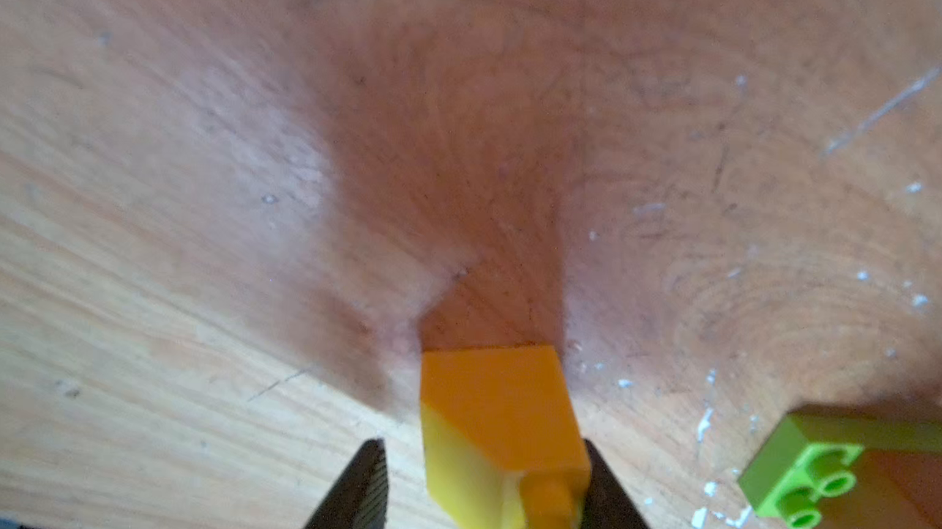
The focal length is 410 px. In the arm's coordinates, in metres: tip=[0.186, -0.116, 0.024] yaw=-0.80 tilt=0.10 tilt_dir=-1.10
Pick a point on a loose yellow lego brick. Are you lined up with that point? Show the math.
Loose yellow lego brick: at (497, 422)
Where the gripper would land: (471, 457)
Offset right in the image ≈ 0.004 m
Offset up in the image ≈ 0.018 m
Image right, in the arm's axes = (cos(yaw), sin(yaw)) = (cos(-0.80), sin(-0.80)) = (0.697, -0.717)
Image up, in the arm's axes = (-sin(yaw), cos(yaw)) = (0.717, 0.697)
Move = offset right × image right + offset up × image up = 0.004 × (0.697, -0.717) + 0.018 × (0.717, 0.697) = (0.016, 0.010) m
Target = tip + move = (0.186, -0.116) + (0.016, 0.010) = (0.202, -0.106) m
Distance to move = √(0.016² + 0.010²) = 0.019 m
Lined up (within 0.02 m)? 0.019 < 0.02, so yes
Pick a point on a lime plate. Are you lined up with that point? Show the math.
Lime plate: at (785, 465)
Where the gripper would land: (471, 457)
Offset right in the image ≈ 0.088 m
Offset up in the image ≈ -0.021 m
Image right, in the arm's axes = (cos(yaw), sin(yaw)) = (cos(-0.80), sin(-0.80)) = (0.697, -0.717)
Image up, in the arm's axes = (-sin(yaw), cos(yaw)) = (0.717, 0.697)
Move = offset right × image right + offset up × image up = 0.088 × (0.697, -0.717) + (-0.021) × (0.717, 0.697) = (0.046, -0.078) m
Target = tip + move = (0.186, -0.116) + (0.046, -0.078) = (0.232, -0.194) m
Distance to move = √(0.046² + (-0.078)²) = 0.091 m
Lined up (within 0.02 m)? 0.091 ≥ 0.02, so no
